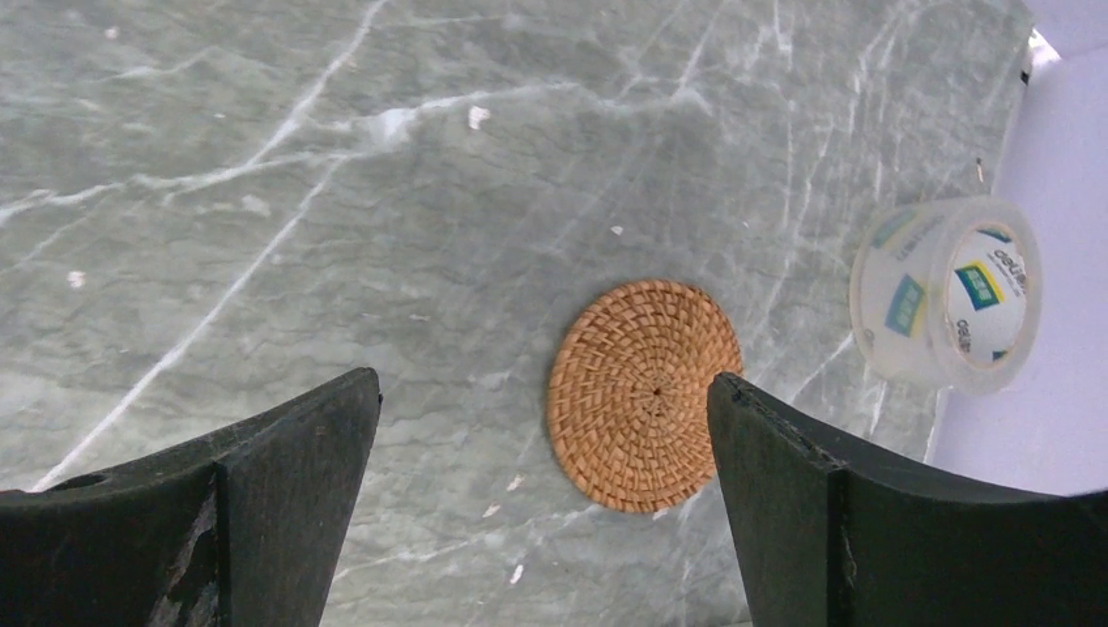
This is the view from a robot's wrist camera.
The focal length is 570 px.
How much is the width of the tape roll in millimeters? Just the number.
115

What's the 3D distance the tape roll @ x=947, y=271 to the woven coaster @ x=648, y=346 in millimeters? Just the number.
165

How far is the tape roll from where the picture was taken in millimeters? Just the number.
287

